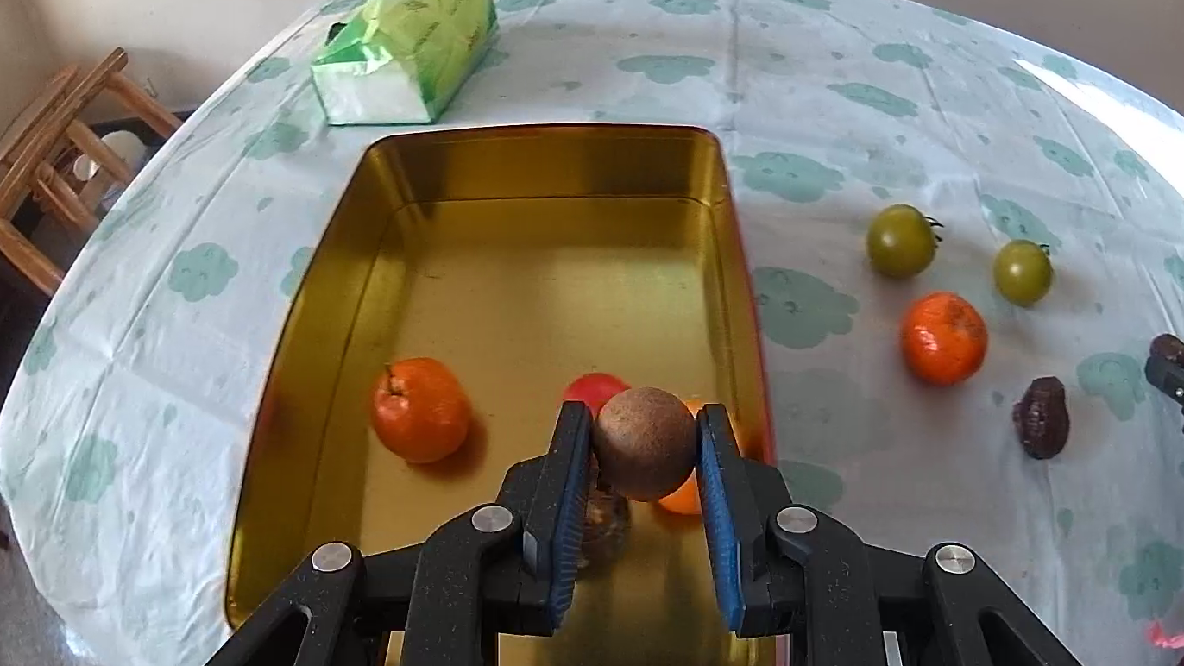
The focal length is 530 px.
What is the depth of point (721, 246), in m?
0.239
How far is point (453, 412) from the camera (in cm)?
18.1
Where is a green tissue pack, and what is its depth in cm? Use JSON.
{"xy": [415, 40], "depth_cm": 30.1}
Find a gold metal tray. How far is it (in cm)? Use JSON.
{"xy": [525, 258], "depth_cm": 25.5}
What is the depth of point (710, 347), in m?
0.229
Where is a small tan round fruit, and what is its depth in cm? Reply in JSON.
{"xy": [645, 429], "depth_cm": 10.8}
